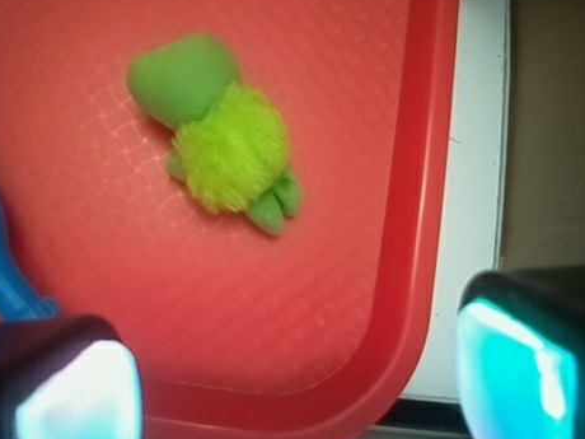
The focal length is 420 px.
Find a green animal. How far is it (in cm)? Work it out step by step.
Location: (230, 157)
Opposite edges: (176, 42), (266, 232)
Span in pixels = √((266 − 176)² + (232 − 42)²) = 210 px
True span ≈ 7.1 cm
Depth = focal length × true span / span in pixels = 420 × 7.1 / 210 = 14.2 cm
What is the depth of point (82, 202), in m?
0.149
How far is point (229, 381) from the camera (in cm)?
15.2
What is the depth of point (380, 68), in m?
0.185
